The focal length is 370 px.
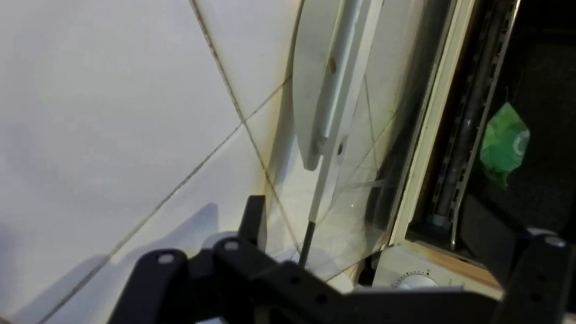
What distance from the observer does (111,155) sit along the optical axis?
4.96 inches

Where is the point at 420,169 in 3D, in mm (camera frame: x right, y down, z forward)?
(118, 6, 327)

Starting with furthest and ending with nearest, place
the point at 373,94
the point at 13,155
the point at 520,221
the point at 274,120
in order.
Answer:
the point at 520,221 → the point at 373,94 → the point at 274,120 → the point at 13,155

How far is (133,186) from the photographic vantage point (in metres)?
0.136

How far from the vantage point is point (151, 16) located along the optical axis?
0.409ft

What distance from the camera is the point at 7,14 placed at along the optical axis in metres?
0.095

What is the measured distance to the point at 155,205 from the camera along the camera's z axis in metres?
0.146

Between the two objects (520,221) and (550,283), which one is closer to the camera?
(550,283)

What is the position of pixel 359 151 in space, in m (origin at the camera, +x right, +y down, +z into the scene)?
(0.056, -0.008, 0.286)

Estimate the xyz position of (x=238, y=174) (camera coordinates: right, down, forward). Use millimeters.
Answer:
(-24, 6, 180)

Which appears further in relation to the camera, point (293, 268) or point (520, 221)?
point (520, 221)

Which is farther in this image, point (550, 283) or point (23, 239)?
point (23, 239)

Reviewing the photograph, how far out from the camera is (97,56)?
11.4 centimetres

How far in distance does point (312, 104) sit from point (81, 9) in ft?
0.353

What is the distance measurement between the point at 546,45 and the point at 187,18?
18.70 inches

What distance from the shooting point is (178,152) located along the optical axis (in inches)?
5.82

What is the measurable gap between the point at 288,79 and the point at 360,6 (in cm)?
5.0

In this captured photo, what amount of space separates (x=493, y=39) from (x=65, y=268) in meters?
0.410

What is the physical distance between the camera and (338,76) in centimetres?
17.9

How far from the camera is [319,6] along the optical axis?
0.609 ft

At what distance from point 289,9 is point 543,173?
0.443m

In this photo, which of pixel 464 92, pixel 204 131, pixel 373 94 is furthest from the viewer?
pixel 464 92

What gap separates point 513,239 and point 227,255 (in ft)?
0.313
